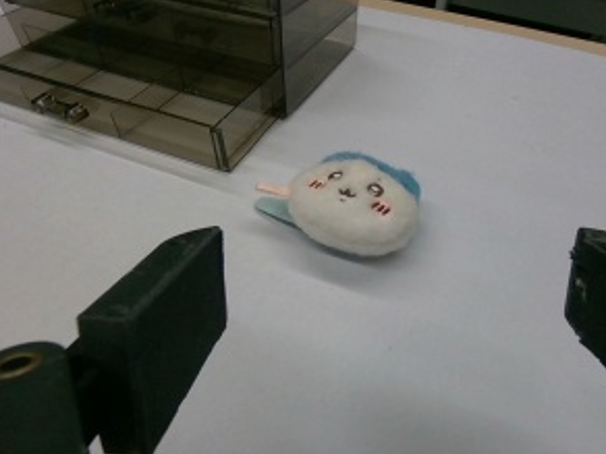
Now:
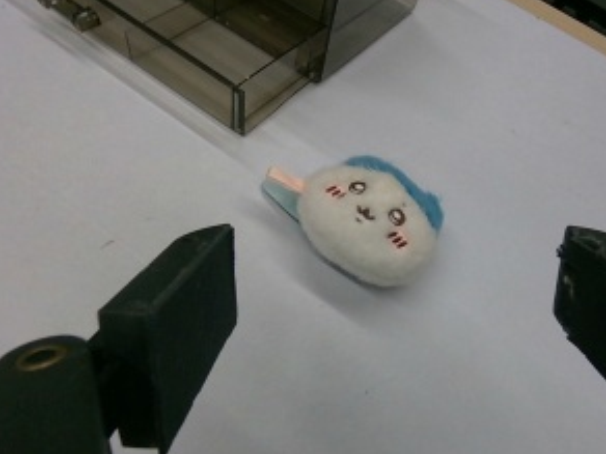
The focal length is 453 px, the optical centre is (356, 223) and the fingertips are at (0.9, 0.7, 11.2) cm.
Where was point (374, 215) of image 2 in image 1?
[355, 193]
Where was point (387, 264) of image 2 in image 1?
[377, 231]
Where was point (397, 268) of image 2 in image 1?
[387, 232]
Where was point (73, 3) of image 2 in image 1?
[63, 104]
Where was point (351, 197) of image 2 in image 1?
[332, 184]
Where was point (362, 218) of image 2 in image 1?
[345, 198]
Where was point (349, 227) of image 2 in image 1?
[335, 207]
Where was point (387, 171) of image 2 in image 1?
[358, 158]
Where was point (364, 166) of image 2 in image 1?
[337, 159]
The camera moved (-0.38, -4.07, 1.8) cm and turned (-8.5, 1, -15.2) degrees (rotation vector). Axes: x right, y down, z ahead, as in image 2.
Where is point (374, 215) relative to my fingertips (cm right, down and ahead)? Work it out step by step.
In image 1: (355, 193)
Lens distortion: small
With the camera's turn undone = (355, 193) rotated by (8.5, -1, 15.2) degrees = (364, 125)
Disparity in y = 125 − 215 = -90 px
Pixels from centre = 125 − 223 = -98 px
Depth = (focal length × move down − pixels from centre × move ahead) ÷ disparity = (453 × (-4.07) − (-98) × 1.8) ÷ (-90) = (-1843.71 − (-176.4)) ÷ (-90) = -1667.31 ÷ (-90) = 18.5 cm
Right of the camera = (x − centre x) × depth ÷ focal length = (374 − 356) × 18.5 ÷ 453 = 0.7 cm
Down from the camera = (y − centre y) × depth ÷ focal length = (215 − 223) × 18.5 ÷ 453 = -0.3 cm
Offset = (right, down, depth) − fingertips = (0.7, -0.3, 18.5) − (0.9, 0.7, 11.2) = (-0.2, -1.0, 7.3) cm
Is that point where the fingertips would close? no
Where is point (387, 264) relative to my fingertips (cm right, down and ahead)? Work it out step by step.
In image 1: (377, 231)
Lens distortion: small
With the camera's turn undone = (377, 231) rotated by (8.5, -1, 15.2) degrees = (375, 169)
Disparity in y = 169 − 264 = -95 px
Pixels from centre = 169 − 223 = -54 px
Depth = (focal length × move down − pixels from centre × move ahead) ÷ disparity = (453 × (-4.07) − (-54) × 1.8) ÷ (-95) = (-1843.71 − (-97.2)) ÷ (-95) = -1746.51 ÷ (-95) = 18.4 cm
Right of the camera = (x − centre x) × depth ÷ focal length = (387 − 356) × 18.4 ÷ 453 = 1.3 cm
Down from the camera = (y − centre y) × depth ÷ focal length = (264 − 223) × 18.4 ÷ 453 = 1.7 cm
Offset = (right, down, depth) − fingertips = (1.3, 1.7, 18.4) − (0.9, 0.7, 11.2) = (0.4, 1.0, 7.2) cm
Is that point where the fingertips would close? no
